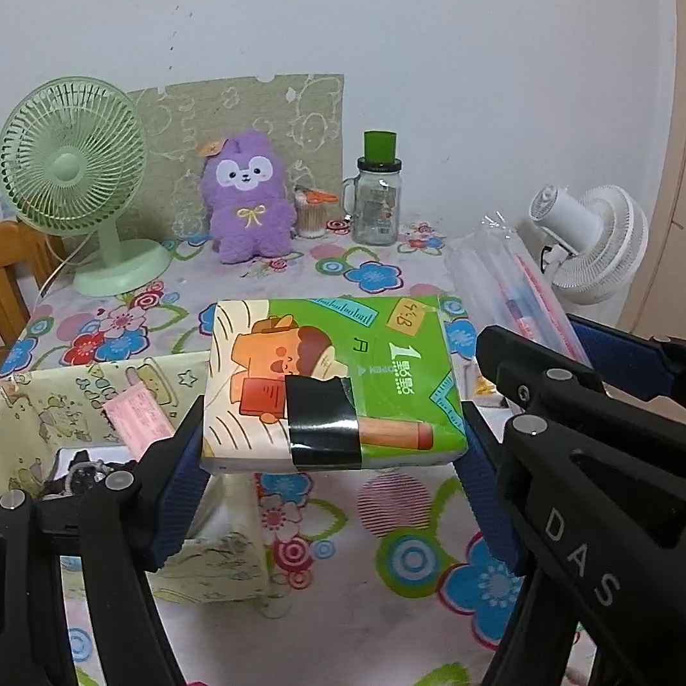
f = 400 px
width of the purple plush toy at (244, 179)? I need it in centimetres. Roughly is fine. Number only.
13
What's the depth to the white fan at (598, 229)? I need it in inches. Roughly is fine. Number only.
28
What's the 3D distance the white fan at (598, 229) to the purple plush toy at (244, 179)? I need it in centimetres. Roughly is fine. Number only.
72
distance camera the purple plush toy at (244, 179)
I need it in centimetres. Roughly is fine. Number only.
59
